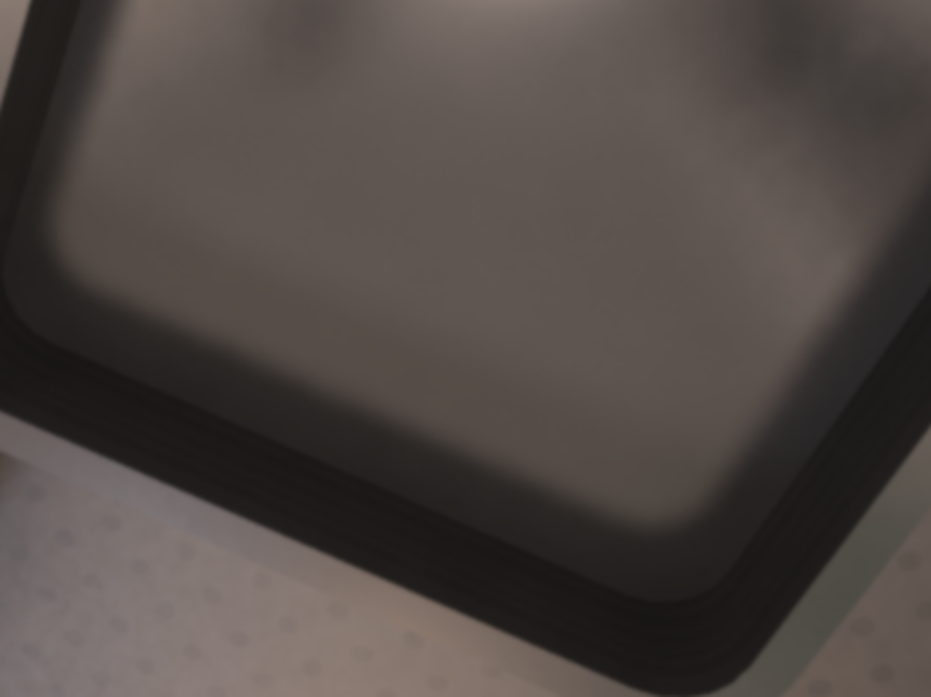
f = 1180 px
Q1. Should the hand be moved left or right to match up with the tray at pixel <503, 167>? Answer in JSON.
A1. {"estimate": "right"}

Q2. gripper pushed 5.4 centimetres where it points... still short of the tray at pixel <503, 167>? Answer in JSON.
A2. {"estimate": true}

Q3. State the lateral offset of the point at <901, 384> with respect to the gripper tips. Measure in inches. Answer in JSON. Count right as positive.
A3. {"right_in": 3.1}

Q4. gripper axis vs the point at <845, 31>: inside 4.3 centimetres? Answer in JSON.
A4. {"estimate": false}

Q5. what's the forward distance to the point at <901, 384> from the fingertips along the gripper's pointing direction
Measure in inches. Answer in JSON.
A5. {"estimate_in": 3.1}

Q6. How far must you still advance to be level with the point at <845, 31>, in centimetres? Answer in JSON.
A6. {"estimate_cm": 8.9}

